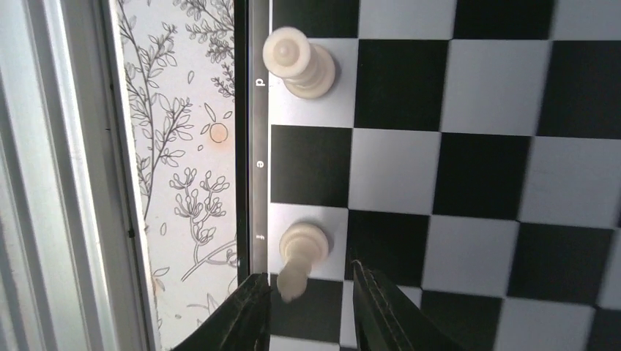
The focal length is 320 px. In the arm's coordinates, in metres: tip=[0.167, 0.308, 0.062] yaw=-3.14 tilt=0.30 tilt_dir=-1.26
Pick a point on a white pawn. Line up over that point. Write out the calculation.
White pawn: at (305, 248)
Spot straight below the gripper: (325, 255)
Gap right in the image: about -0.007 m
Gap up in the image: about 0.003 m
Image right, in the arm's axes = (cos(yaw), sin(yaw)) = (cos(-3.14), sin(-3.14)) = (-1.000, -0.002)
Image up, in the arm's axes = (-sin(yaw), cos(yaw)) = (0.002, -1.000)
Move = gap right * image right + gap up * image up = -0.007 * (-1.000, -0.002) + 0.003 * (0.002, -1.000) = (0.007, -0.003) m
Goal = tip + move = (0.167, 0.308) + (0.007, -0.003) = (0.174, 0.305) m
Distance to move = sqrt(0.007^2 + (-0.003)^2) = 0.008 m
Lined up before moving (within 0.02 m)? 0.008 < 0.02, so yes
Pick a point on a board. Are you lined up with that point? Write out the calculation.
Board: at (447, 164)
Spot straight below the gripper: (325, 255)
Gap right in the image: about 0.045 m
Gap up in the image: about 0.034 m
Image right, in the arm's axes = (cos(yaw), sin(yaw)) = (cos(-3.14), sin(-3.14)) = (-1.000, -0.002)
Image up, in the arm's axes = (-sin(yaw), cos(yaw)) = (0.002, -1.000)
Move = gap right * image right + gap up * image up = 0.045 * (-1.000, -0.002) + 0.034 * (0.002, -1.000) = (-0.045, -0.034) m
Goal = tip + move = (0.167, 0.308) + (-0.045, -0.034) = (0.122, 0.274) m
Distance to move = sqrt((-0.045)^2 + (-0.034)^2) = 0.056 m
Lined up (within 0.02 m)? 0.056 >= 0.02, so no
